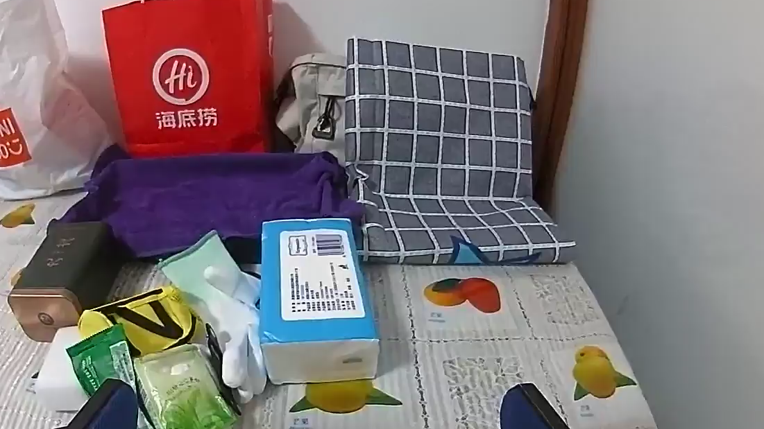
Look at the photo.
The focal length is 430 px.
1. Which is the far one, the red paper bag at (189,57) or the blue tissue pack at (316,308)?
red paper bag
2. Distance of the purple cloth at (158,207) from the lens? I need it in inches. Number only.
21.5
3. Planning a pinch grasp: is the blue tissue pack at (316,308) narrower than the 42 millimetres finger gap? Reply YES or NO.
NO
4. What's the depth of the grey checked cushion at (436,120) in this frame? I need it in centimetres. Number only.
52.9
